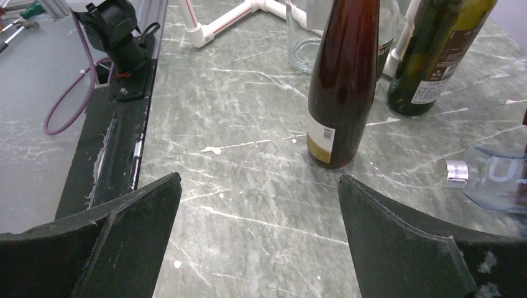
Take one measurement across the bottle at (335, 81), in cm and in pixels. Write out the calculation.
Actual span ≈ 6.7 cm
Edge pixels: (311, 78), (375, 87)
Apparent span = sqrt((375 - 311)^2 + (87 - 78)^2) = 65 px
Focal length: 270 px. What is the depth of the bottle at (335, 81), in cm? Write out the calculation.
Distance = focal length * actual span / apparent span = 270 * 6.7 / 65 = 27.8 cm
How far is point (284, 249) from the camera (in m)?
0.35
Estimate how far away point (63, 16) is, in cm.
67.0
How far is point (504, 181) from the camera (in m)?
0.28
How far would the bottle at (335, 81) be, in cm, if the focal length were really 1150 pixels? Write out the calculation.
Distance = focal length * actual span / apparent span = 1150 * 6.7 / 65 = 118.5 cm
